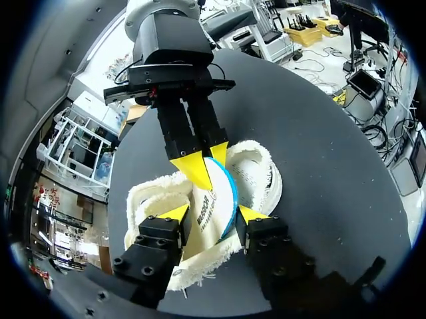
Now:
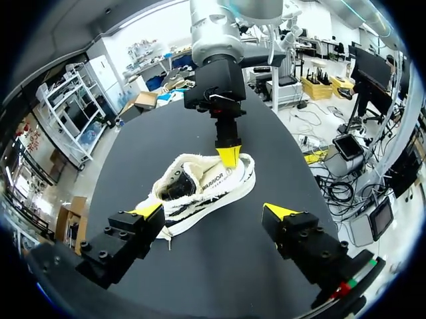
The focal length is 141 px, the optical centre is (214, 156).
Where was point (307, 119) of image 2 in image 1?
[309, 68]
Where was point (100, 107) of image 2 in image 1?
[103, 137]
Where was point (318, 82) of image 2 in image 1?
[303, 27]
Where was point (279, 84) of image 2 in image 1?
[265, 42]
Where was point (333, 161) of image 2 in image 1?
[355, 105]
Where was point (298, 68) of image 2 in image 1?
[277, 20]
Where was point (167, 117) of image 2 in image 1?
[148, 124]
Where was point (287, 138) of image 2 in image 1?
[308, 89]
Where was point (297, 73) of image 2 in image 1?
[278, 26]
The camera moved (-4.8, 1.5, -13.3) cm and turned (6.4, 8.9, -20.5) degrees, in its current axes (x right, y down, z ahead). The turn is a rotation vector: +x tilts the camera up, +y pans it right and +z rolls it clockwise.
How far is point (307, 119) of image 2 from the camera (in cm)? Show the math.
Same point in image 1: (309, 68)
Lens distortion: too large to triangulate
Estimated depth ~ 138.8 cm
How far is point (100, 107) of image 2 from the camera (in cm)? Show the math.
Same point in image 1: (103, 137)
Lens distortion: too large to triangulate
Estimated depth ~ 248.1 cm
